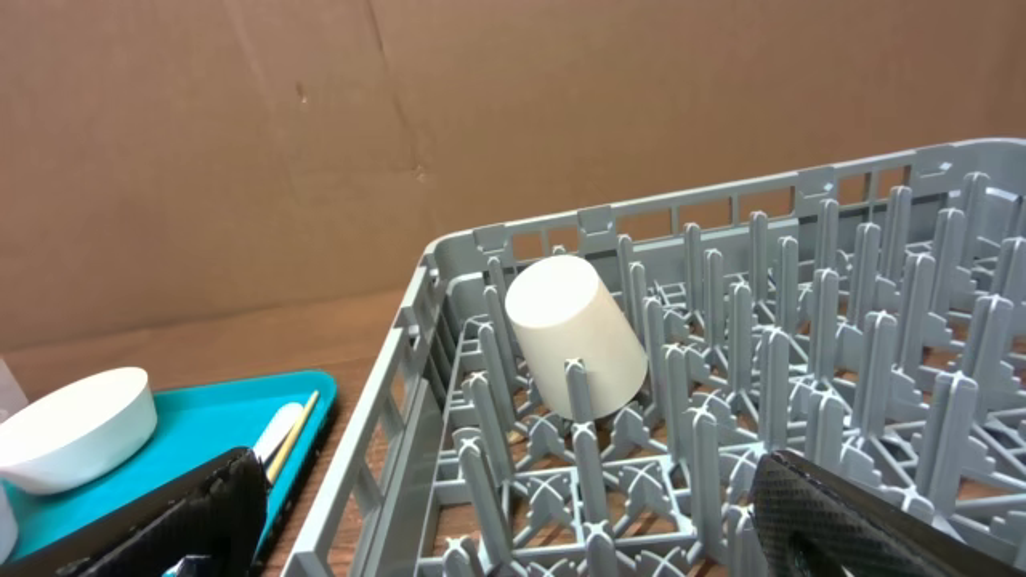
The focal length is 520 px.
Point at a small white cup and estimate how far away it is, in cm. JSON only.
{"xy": [568, 321], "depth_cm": 28.6}
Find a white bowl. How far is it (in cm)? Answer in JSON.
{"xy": [72, 435], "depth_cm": 39.2}
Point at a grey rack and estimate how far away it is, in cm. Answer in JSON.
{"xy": [731, 311], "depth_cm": 32.4}
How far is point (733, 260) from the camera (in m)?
0.447
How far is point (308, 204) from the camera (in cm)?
62.0
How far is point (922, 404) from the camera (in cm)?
30.1
